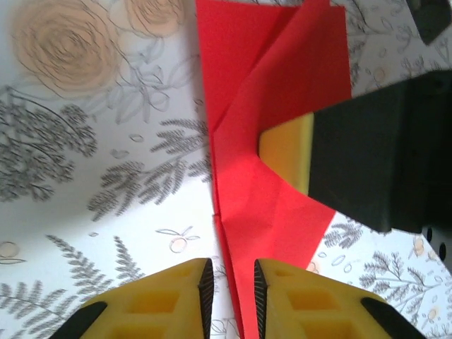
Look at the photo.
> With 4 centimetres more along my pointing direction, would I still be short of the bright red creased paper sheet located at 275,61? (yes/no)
Yes
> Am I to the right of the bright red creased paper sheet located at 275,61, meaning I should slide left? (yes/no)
No
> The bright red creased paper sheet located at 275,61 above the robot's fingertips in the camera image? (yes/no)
Yes
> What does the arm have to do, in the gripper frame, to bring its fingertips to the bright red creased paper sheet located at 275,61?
Right by 2.3 centimetres, up by 6.0 centimetres and forward by 8.8 centimetres
